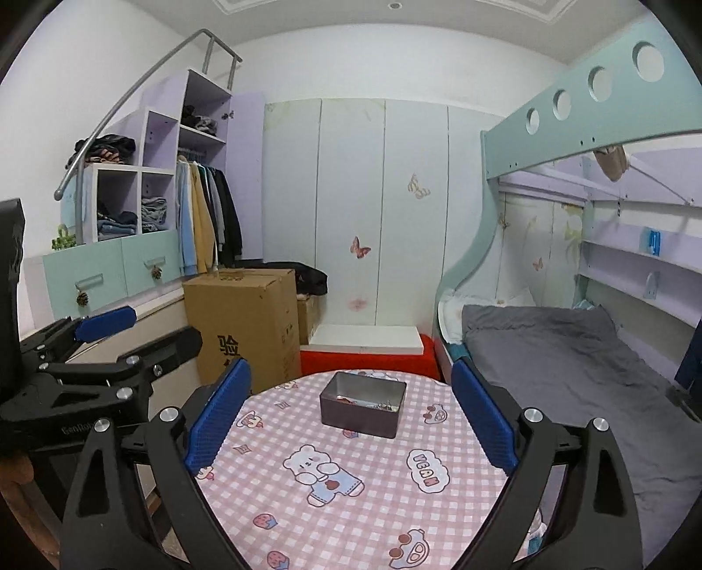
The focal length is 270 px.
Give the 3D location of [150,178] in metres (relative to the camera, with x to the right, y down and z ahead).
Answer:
(-0.944, -0.507, 0.952)

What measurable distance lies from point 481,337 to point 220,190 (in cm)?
160.1

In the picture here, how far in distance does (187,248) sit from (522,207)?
6.313 ft

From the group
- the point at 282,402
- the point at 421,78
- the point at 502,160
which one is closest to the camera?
the point at 282,402

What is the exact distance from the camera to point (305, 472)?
1.119 feet

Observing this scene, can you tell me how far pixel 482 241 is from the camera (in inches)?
58.95

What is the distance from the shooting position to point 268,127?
1466 millimetres

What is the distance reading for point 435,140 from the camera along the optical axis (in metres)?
1.405

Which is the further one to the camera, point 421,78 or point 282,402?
point 421,78

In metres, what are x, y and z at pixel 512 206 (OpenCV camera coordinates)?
(1.022, -0.495, 1.439)

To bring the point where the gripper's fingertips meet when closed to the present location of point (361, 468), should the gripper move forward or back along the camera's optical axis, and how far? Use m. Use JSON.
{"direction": "forward", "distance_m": 0.222}

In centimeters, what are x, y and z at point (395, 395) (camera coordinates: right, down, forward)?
(8.9, 21.5, 49.5)

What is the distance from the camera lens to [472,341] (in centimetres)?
121.3

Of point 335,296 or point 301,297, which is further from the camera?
point 335,296

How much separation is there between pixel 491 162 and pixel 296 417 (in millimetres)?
1546

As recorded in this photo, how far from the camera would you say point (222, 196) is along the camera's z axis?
1.360 meters

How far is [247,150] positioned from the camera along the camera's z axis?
4.749 ft

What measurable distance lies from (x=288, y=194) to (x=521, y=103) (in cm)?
173.6

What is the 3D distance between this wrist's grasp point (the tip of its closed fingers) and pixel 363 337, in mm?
1433

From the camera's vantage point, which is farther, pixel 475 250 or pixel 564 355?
pixel 475 250

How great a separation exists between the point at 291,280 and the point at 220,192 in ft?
2.284

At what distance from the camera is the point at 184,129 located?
1.016m

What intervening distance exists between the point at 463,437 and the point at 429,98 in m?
1.746

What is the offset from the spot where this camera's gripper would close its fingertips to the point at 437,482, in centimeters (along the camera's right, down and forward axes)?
(12.9, 25.9, 18.2)

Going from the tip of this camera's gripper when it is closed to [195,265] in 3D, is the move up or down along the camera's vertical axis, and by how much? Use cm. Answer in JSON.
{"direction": "up", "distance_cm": 13.0}

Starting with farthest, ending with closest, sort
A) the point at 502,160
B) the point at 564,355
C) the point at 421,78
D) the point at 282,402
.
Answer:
1. the point at 421,78
2. the point at 502,160
3. the point at 564,355
4. the point at 282,402

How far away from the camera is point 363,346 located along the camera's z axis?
1.439 metres
